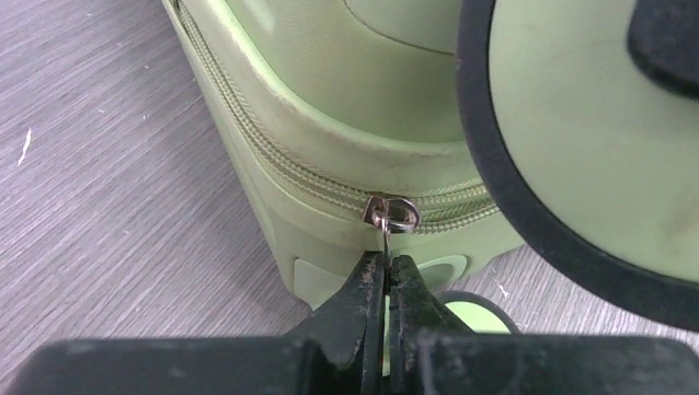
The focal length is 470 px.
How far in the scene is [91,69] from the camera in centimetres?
30.7

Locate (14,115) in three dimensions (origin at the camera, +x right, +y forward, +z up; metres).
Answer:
(-0.187, 0.283, 0.046)

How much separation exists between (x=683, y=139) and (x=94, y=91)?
0.321 meters

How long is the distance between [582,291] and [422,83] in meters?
0.212

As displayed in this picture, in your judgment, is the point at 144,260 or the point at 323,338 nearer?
the point at 323,338

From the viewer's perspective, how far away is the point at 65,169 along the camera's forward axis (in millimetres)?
267

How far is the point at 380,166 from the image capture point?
113 millimetres

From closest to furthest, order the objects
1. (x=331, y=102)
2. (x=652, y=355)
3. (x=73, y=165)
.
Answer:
1. (x=652, y=355)
2. (x=331, y=102)
3. (x=73, y=165)

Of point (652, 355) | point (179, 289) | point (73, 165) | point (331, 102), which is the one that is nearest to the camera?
point (652, 355)

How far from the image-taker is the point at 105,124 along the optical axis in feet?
0.938

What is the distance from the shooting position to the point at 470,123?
0.061 metres

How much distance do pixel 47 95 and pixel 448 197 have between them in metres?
0.268

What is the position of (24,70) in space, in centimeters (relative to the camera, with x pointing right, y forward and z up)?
(-19.4, 30.2, 7.6)

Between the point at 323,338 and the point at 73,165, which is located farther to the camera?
the point at 73,165

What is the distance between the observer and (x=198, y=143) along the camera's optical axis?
11.22 inches

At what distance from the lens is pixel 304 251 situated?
0.159 metres

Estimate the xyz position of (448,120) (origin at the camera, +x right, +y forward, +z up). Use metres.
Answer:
(0.022, 0.104, 0.017)

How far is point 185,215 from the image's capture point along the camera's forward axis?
25.9 centimetres

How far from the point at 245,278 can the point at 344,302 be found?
153 millimetres

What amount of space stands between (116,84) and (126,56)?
2.5cm

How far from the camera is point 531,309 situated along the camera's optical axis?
0.246m

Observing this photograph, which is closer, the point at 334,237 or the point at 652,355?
the point at 652,355

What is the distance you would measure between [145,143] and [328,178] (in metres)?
0.195
